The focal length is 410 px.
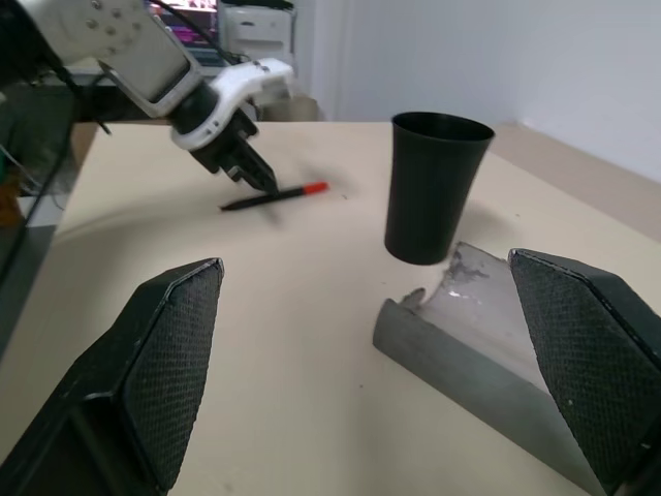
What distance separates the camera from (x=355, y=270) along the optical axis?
0.348 metres

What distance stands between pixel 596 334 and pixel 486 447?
6.75 inches

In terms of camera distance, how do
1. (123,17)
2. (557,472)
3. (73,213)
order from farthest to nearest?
(73,213), (123,17), (557,472)

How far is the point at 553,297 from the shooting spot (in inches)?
3.28

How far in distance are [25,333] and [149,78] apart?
0.674 feet

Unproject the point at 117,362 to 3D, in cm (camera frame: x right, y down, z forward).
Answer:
(-3.0, 1.7, 6.0)

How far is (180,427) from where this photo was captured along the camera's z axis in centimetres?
7.2

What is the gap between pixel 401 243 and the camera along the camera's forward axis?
0.360 m

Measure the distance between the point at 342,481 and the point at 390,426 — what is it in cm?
4.1

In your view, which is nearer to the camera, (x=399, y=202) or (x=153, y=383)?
(x=153, y=383)

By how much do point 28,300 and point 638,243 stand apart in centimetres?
55.6

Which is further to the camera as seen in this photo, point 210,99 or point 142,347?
point 210,99

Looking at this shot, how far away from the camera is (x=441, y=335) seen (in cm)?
23.5

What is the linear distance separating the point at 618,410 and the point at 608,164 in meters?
0.746

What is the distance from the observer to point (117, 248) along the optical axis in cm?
34.9

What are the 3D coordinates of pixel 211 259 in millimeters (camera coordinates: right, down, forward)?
(-27, 3, 97)

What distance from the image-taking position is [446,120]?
0.364 metres

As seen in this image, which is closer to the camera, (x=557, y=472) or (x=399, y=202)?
(x=557, y=472)

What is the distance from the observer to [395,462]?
203mm

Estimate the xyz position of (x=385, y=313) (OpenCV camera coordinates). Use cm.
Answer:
(3.7, 4.1, 25.6)

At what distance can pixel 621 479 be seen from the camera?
0.064 m

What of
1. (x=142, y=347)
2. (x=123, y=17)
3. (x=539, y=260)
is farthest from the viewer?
(x=123, y=17)

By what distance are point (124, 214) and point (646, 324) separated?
0.416 m
